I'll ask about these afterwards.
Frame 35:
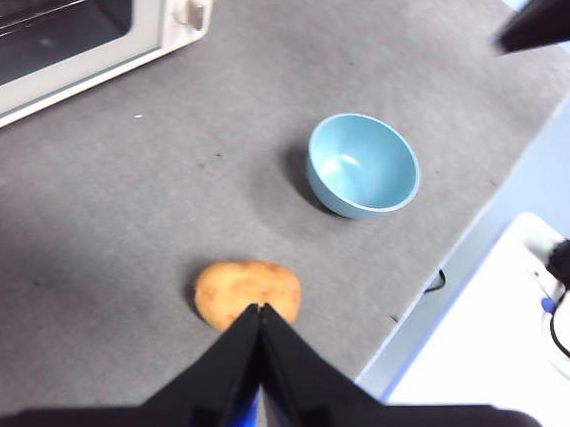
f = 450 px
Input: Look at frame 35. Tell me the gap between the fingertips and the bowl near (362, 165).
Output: It measures 426mm.
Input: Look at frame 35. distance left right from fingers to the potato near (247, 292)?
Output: It comes to 11mm to the left.
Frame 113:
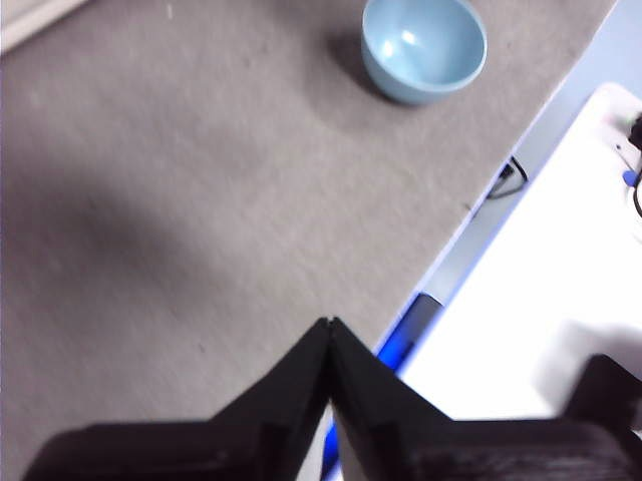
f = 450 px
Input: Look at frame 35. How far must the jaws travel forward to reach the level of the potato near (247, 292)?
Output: 227mm or so.
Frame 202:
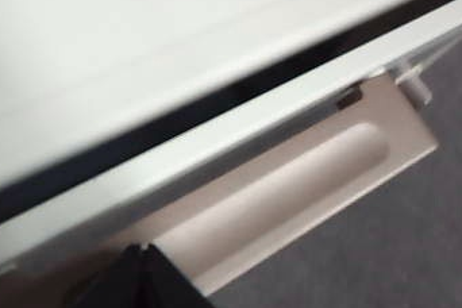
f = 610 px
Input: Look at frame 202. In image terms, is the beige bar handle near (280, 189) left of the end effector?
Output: nope
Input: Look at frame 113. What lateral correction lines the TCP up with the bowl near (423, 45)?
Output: 98mm to the right, more or less.
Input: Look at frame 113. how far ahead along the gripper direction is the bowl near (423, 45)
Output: It's 413mm.
